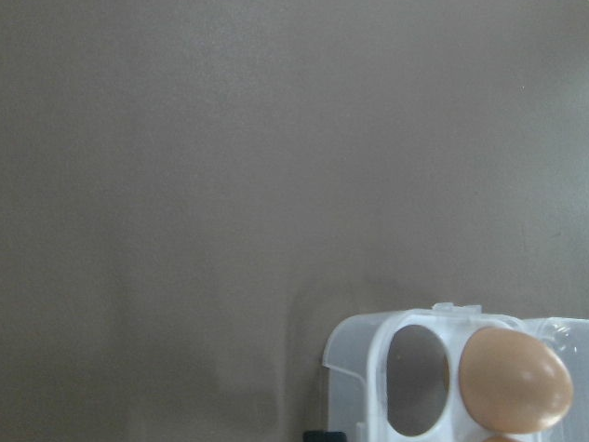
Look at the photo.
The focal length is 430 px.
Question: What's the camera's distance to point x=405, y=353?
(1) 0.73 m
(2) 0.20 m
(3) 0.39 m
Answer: (2) 0.20 m

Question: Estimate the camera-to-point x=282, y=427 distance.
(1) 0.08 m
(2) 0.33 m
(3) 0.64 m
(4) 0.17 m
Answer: (4) 0.17 m

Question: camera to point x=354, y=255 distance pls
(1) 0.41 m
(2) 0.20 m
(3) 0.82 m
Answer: (2) 0.20 m

